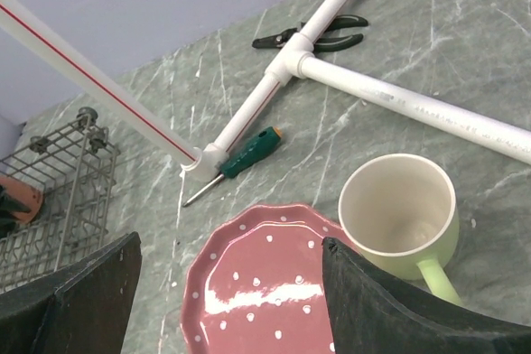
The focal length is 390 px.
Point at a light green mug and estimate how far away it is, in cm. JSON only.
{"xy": [397, 203], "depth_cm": 34.6}
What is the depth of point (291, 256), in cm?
37.8
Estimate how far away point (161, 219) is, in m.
0.542
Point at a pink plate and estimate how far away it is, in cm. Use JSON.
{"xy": [256, 330], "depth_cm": 36.9}
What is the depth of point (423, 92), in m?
0.427
